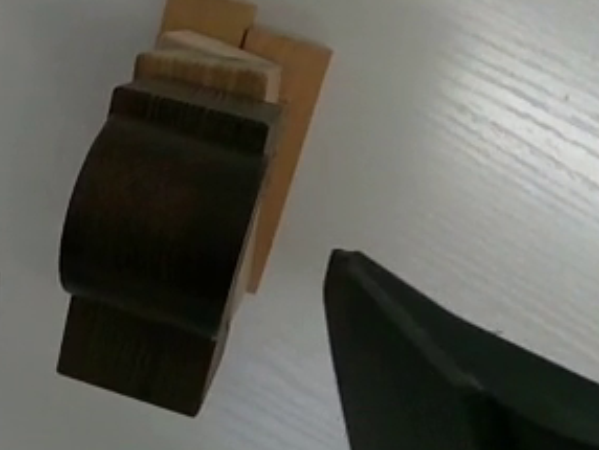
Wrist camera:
I'd like the distance from the camera to the spot at (122, 340). Answer in millimetres. Digits only.
Answer:
160
Looking at this photo, what's the depth of the spot at (252, 350)? Answer in millimetres. Digits only.
Answer:
269
Depth estimate for the spot at (191, 248), please. Answer in millimetres. Digits only.
Answer:
151
How much more distant from the viewpoint is the spot at (428, 191) than the spot at (518, 417)? Answer in millimetres. Digits only.
Answer:
173
Please compute the straight-line distance between the spot at (191, 248) and the spot at (463, 164). Answer in millimetres. Digits only.
Answer:
121
Find the depth of the spot at (101, 168). Answer in millimetres. Digits only.
Answer:
150
Say the depth of the spot at (463, 164). Answer in millimetres. Digits only.
Answer:
250
Taking depth into account, what's the distance between the spot at (101, 168) and the spot at (252, 350)? Answer in millimetres. Digits only.
Answer:
130
